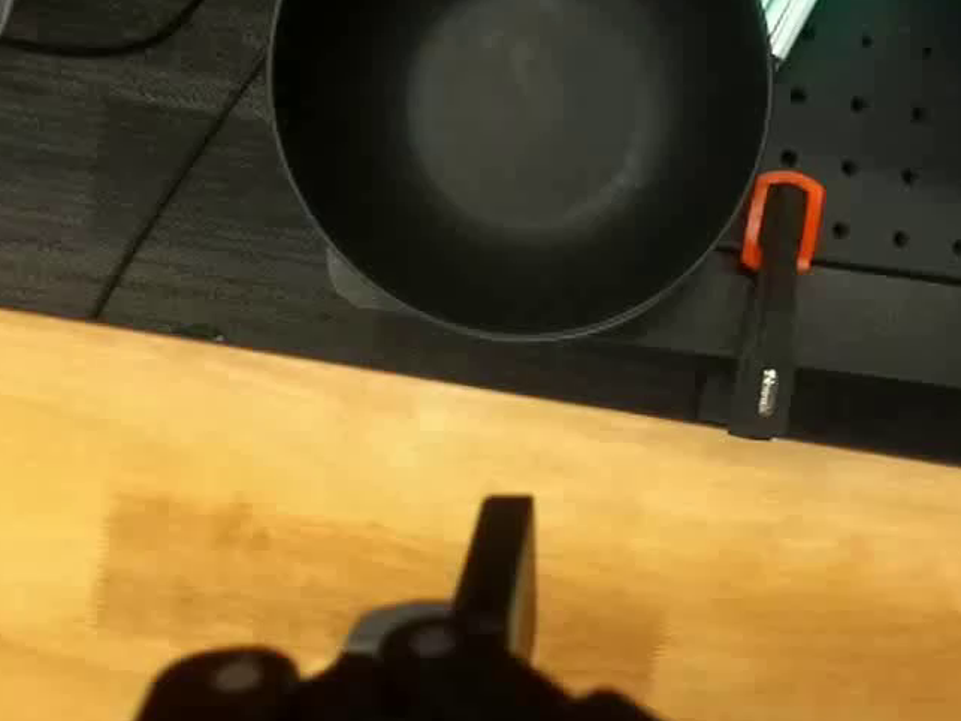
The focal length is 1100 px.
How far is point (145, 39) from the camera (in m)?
1.41
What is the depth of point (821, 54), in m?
0.50
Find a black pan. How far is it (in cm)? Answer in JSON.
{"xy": [523, 94], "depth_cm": 49.2}
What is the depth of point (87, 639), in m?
0.53
